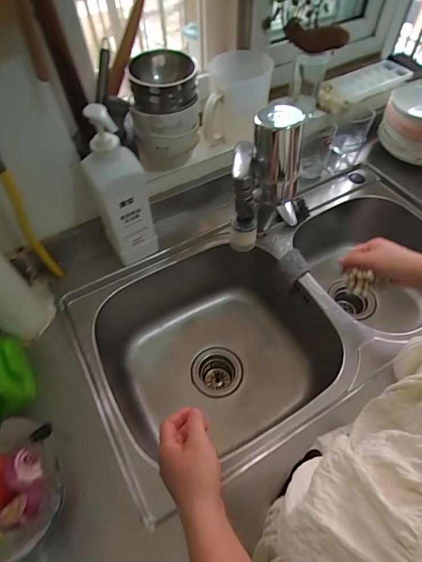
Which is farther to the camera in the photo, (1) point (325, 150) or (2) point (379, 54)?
(2) point (379, 54)

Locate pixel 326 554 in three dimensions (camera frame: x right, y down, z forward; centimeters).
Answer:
(7.3, 17.2, 21.1)

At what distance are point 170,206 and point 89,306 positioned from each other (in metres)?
0.27

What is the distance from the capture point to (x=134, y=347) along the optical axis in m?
0.77

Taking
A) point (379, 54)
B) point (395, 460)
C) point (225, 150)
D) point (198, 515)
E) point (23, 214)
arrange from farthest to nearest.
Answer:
point (379, 54) > point (225, 150) > point (23, 214) > point (198, 515) > point (395, 460)

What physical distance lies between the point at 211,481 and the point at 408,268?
0.39m

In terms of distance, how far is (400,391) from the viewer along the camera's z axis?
11.81 inches

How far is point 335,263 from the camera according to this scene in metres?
0.87

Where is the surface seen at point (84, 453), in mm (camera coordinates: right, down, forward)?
(-197, 269, 523)

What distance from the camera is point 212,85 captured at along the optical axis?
2.543 ft

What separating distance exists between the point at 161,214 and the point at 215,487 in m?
0.54

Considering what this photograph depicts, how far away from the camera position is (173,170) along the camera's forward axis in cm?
68.9

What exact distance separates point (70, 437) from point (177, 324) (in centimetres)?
33.6

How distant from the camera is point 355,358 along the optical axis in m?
0.56

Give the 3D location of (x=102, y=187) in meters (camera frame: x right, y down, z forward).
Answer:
(-0.169, -0.146, 0.523)

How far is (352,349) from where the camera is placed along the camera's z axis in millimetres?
570

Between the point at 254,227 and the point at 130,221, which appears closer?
the point at 254,227

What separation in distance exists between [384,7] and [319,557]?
3.240 ft

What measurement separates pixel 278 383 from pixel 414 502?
1.722ft

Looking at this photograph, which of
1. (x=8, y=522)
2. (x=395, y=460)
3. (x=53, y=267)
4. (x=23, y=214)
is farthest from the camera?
(x=53, y=267)

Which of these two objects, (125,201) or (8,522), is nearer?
(8,522)

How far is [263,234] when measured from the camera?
726 mm

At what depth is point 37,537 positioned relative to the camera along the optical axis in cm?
39.1
